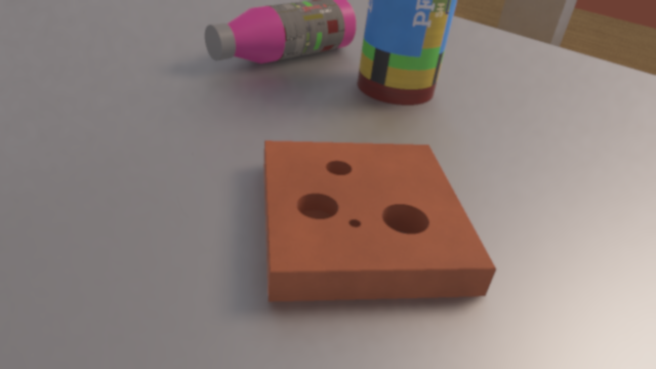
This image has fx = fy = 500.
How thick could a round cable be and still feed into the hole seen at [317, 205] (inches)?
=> approx. 0.9 inches
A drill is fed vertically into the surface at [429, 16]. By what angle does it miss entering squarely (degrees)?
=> approx. 90°
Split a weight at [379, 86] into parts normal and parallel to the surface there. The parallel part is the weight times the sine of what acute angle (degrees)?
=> approx. 89°
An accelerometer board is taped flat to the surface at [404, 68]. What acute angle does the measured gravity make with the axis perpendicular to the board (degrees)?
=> approx. 90°
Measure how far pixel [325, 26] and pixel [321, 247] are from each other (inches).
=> approx. 11.3 inches
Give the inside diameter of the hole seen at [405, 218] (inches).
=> approx. 1.0 inches
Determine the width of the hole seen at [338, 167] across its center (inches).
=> approx. 0.6 inches
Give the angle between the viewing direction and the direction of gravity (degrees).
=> approx. 55°
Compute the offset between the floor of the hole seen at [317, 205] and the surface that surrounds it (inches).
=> approx. 0.5 inches
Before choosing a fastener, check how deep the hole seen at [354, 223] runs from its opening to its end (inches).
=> approx. 0.2 inches
